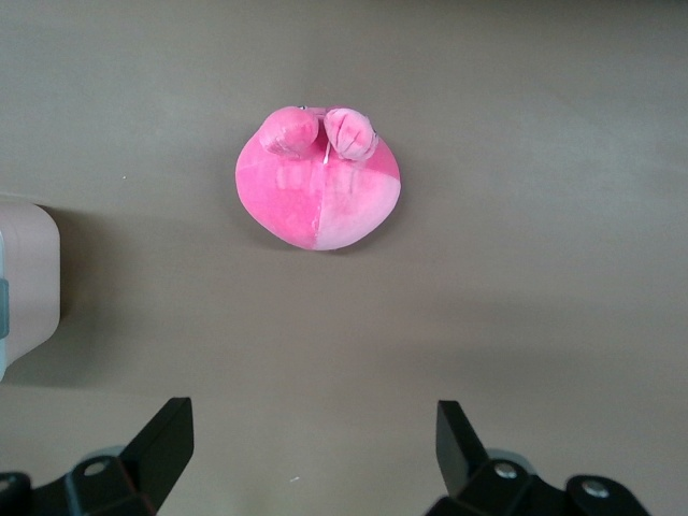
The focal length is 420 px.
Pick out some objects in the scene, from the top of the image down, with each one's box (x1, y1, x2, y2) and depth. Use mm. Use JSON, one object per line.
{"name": "pink plush toy", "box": [235, 106, 401, 250], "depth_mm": 416}
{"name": "white plastic container", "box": [0, 202, 60, 379], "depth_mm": 480}

